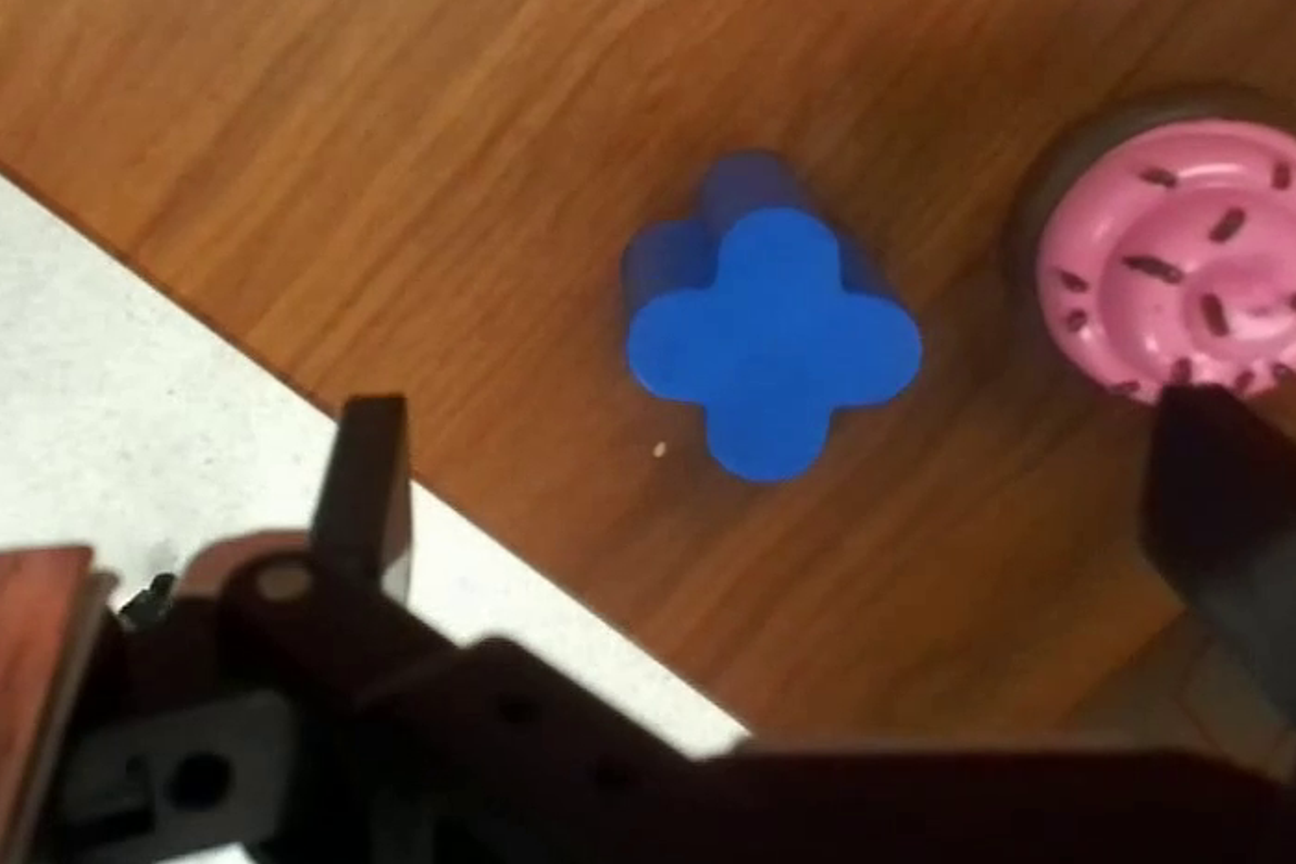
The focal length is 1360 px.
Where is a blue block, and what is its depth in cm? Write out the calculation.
Pixel: (774, 333)
Endpoints: (675, 401), (848, 239)
Size in pixels = sqrt((848 - 675)^2 + (401 - 239)^2) = 237 px
Actual size: about 3.5 cm
Depth = focal length * actual size / size in pixels = 1360 * 3.5 / 237 = 20.1 cm
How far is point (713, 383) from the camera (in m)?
0.20
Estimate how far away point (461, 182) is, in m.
0.23
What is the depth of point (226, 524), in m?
1.08
